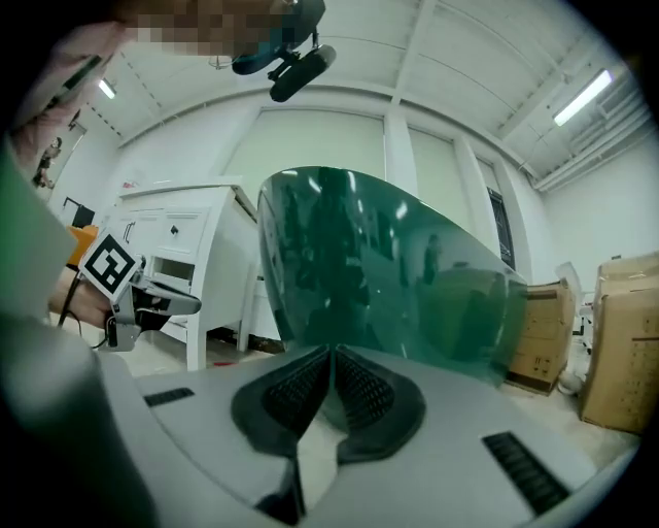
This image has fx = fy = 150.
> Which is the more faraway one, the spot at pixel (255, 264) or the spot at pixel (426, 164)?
the spot at pixel (426, 164)
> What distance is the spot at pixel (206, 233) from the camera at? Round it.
48 cm
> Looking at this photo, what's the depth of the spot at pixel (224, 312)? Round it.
65 cm
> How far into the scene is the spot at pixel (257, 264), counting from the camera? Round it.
94 cm
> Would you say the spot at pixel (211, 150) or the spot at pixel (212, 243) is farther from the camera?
the spot at pixel (211, 150)
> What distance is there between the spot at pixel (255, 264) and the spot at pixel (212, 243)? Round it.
45 cm
